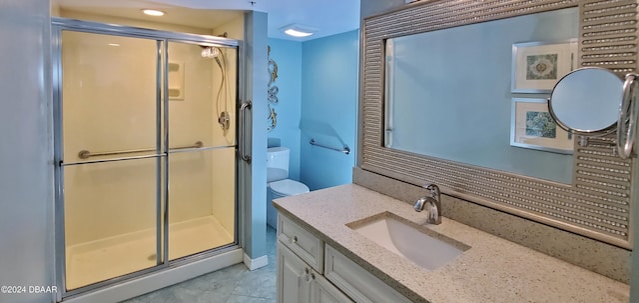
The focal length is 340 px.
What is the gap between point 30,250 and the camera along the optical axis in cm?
92

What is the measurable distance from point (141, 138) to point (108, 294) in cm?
124

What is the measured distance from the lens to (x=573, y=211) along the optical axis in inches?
42.2

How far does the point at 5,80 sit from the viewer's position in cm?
63

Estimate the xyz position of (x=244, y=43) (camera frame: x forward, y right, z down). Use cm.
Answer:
(259, -58, -83)

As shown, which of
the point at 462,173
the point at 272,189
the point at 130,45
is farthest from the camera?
the point at 272,189

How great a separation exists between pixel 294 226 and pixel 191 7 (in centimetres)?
176

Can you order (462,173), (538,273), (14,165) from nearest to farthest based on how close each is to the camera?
(14,165), (538,273), (462,173)

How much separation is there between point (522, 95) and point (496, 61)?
0.59 ft

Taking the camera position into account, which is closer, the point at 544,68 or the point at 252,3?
the point at 544,68

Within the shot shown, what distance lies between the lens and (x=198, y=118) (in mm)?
3123

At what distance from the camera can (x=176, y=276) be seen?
2.49 meters

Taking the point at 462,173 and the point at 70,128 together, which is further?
the point at 70,128

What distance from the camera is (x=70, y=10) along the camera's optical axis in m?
2.43

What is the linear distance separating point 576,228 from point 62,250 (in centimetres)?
268

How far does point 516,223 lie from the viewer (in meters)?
1.21

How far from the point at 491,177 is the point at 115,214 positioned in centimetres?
298

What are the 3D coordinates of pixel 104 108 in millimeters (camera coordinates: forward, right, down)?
(2703, -1735, -346)

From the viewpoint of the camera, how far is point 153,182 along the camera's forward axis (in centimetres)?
290

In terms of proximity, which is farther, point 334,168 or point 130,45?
point 334,168

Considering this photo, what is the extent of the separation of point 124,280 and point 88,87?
4.82 feet

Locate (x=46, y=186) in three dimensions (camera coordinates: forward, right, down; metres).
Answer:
(1.47, -1.20, 0.15)

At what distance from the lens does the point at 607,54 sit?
985mm
